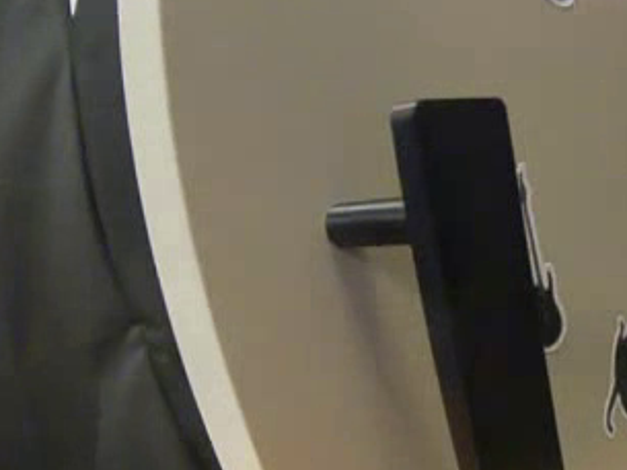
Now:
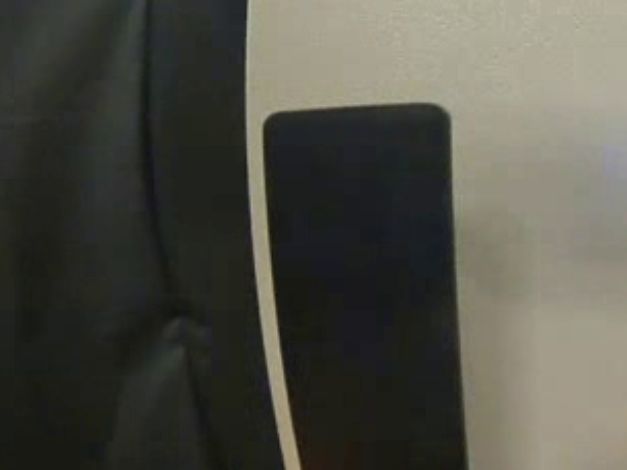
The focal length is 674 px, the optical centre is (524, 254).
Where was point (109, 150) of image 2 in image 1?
[62, 200]
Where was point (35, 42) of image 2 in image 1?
out of view
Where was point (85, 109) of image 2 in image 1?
[37, 169]
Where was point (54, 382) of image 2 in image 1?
[48, 396]
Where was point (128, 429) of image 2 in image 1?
[113, 428]
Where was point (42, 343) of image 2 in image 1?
[33, 365]
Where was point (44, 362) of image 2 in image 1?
[37, 380]
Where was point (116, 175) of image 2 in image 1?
[71, 220]
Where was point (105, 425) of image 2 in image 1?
[94, 427]
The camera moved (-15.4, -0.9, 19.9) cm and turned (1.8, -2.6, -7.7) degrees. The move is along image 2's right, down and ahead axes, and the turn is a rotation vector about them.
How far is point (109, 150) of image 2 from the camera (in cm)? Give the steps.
Same point in image 1: (62, 200)
Lens distortion: too large to triangulate
Estimated depth ~ 92.3 cm
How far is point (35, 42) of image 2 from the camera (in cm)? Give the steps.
Same point in image 1: out of view, so can't triangulate
Estimated depth ~ 82.0 cm
